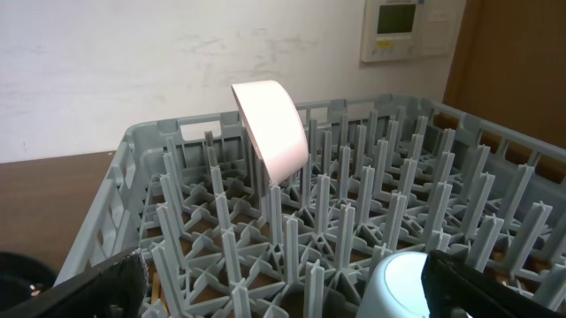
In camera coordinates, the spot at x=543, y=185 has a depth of 34.0cm.
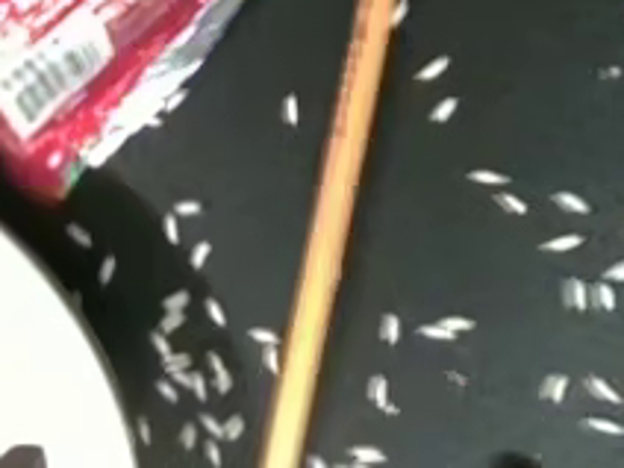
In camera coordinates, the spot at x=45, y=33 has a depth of 22.3cm.
